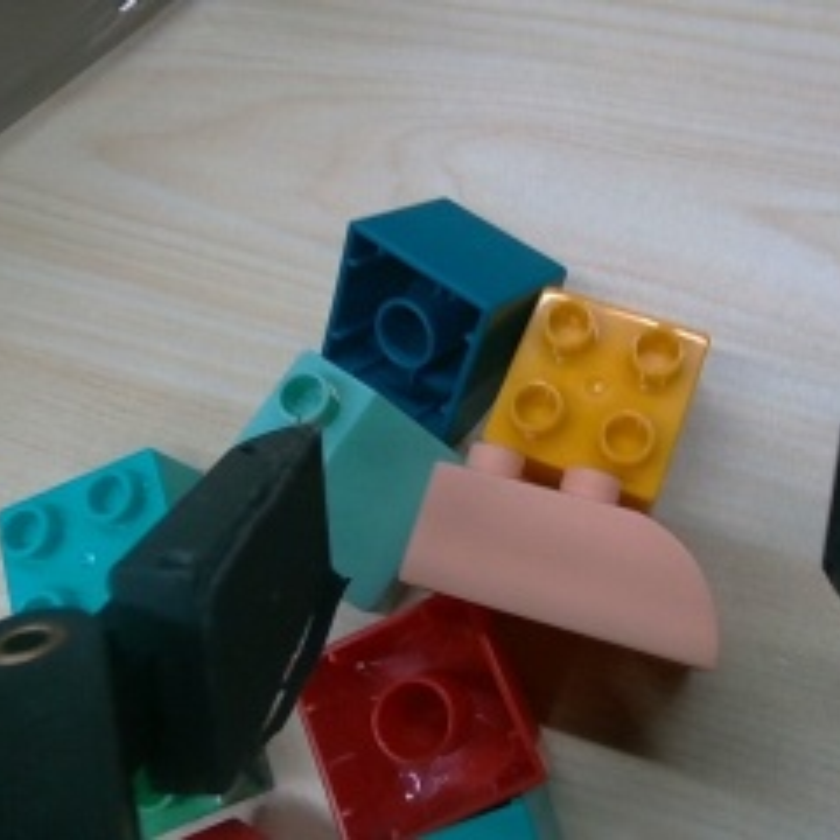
Out of the dark teal brick at (428, 313) and the pink curved brick at (558, 572), closest to the camera is the pink curved brick.
The z-distance from the camera to the mint brick at (358, 474) is 5.0 inches.
Side to side, the width of the yellow-orange brick at (596, 397) is about 1.2 inches.
The real-world distance between the red brick at (421, 719) and the mint brick at (358, 474) is approximately 1.6 inches.
